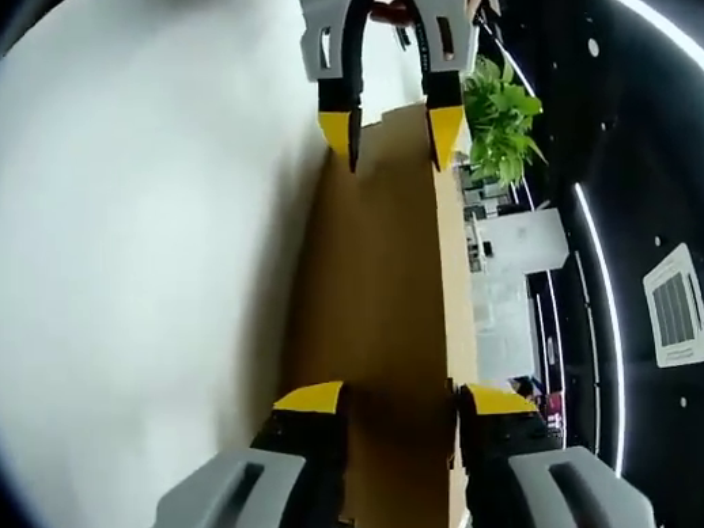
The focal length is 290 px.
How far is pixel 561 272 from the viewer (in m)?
4.50

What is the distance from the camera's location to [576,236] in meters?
3.89

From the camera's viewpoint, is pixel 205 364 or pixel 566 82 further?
pixel 566 82

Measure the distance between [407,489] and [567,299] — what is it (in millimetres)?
5943

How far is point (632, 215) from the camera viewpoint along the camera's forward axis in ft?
6.96

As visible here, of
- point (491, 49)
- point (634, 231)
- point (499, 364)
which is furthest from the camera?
point (491, 49)

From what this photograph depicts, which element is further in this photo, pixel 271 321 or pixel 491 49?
pixel 491 49

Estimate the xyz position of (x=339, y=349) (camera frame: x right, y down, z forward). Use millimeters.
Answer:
(-7, 43, 141)

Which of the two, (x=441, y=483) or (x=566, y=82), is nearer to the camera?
(x=441, y=483)

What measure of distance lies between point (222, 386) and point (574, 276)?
5894 mm

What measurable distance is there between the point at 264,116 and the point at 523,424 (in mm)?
217

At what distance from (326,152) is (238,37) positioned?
0.13 metres

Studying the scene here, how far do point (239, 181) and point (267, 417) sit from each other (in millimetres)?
133

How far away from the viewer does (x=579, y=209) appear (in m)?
3.58

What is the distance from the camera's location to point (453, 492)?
0.274 feet

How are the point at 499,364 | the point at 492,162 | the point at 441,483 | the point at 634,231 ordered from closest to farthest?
the point at 441,483 → the point at 492,162 → the point at 499,364 → the point at 634,231

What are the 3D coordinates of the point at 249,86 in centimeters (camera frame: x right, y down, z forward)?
(-7.5, -12.0, 16.0)

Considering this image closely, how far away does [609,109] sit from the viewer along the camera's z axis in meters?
2.01

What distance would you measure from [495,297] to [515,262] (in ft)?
15.13

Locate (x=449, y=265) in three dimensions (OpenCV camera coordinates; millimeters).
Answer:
(53, 1, 151)

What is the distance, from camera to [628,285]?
7.731 ft

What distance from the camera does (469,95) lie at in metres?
0.61

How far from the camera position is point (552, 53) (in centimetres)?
272.5
